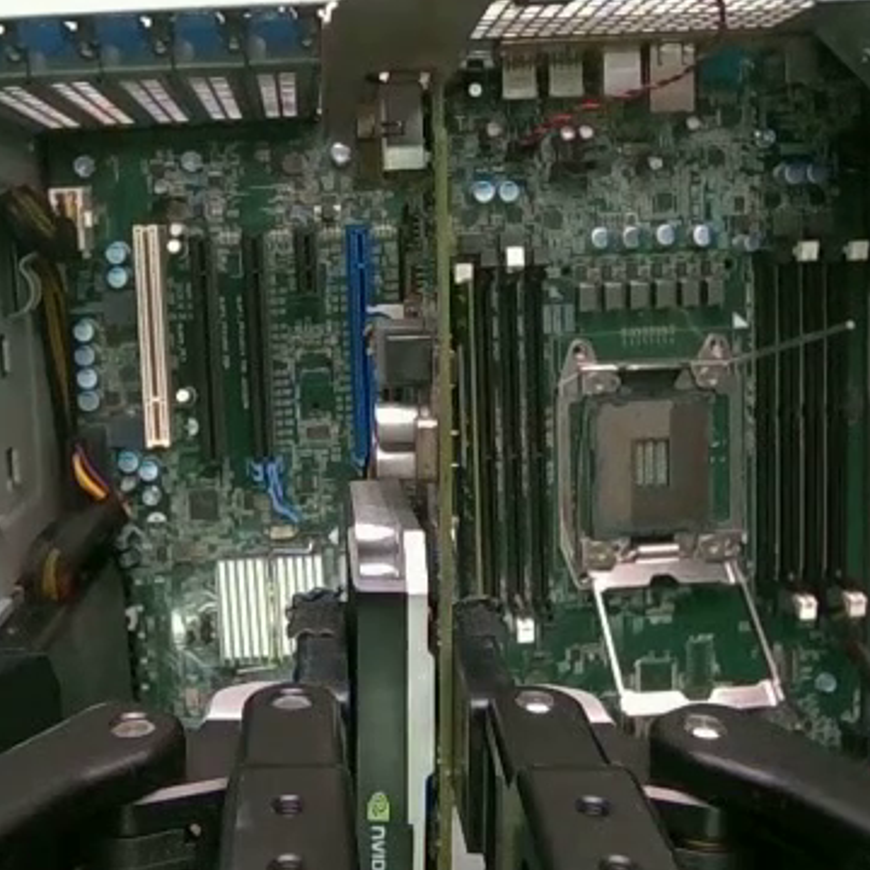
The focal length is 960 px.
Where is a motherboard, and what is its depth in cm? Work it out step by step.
Pixel: (648, 300)
Edge pixels: (76, 393), (861, 393)
Apparent size = 861 - 76 = 785 px
Actual size: about 31.8 cm
Depth = focal length * actual size / apparent size = 960 * 31.8 / 785 = 38.9 cm
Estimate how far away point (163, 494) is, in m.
0.381
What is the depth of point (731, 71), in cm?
37.4
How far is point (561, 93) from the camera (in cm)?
36.1
